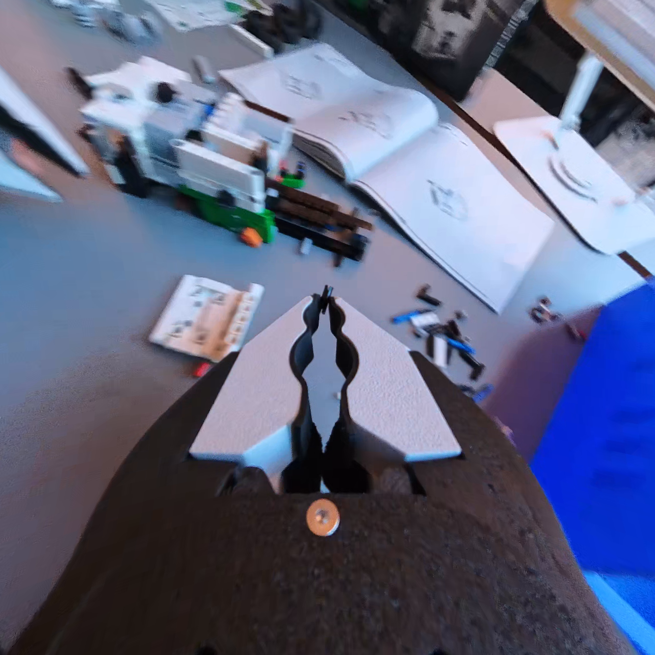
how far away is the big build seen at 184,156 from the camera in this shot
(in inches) 6.9
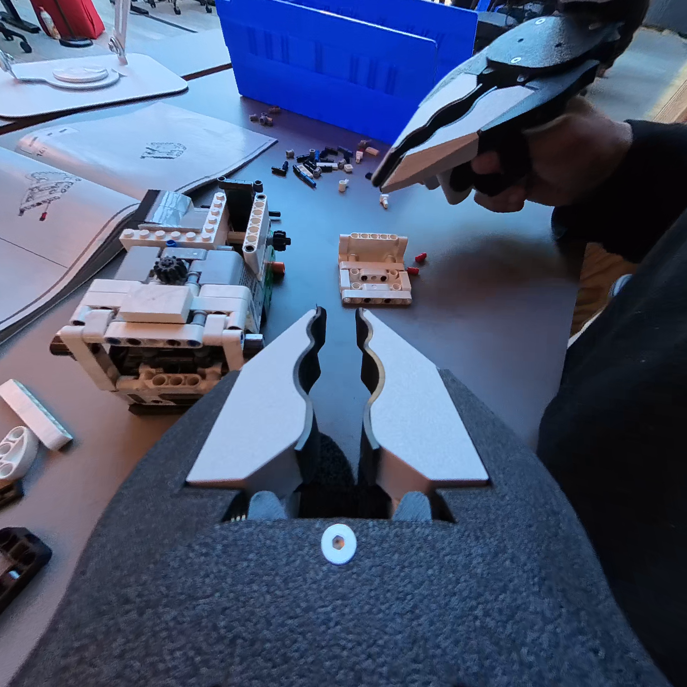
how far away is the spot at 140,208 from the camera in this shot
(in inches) 6.7
